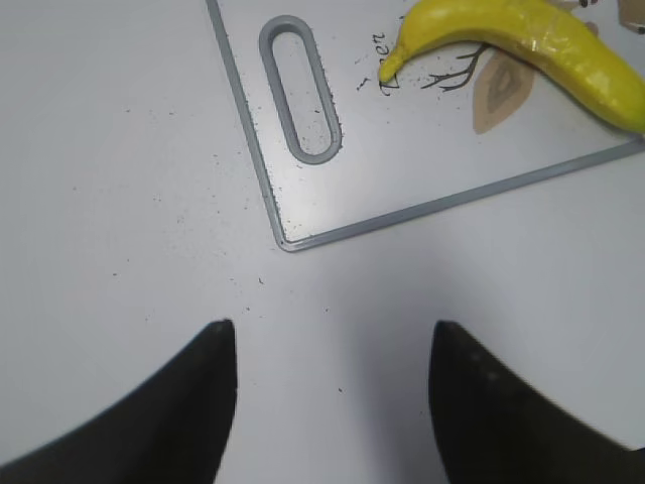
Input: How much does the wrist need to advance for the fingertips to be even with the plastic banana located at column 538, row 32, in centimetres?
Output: 24.0 cm
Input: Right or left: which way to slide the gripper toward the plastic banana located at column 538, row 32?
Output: right
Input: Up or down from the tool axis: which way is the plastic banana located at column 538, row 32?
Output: up
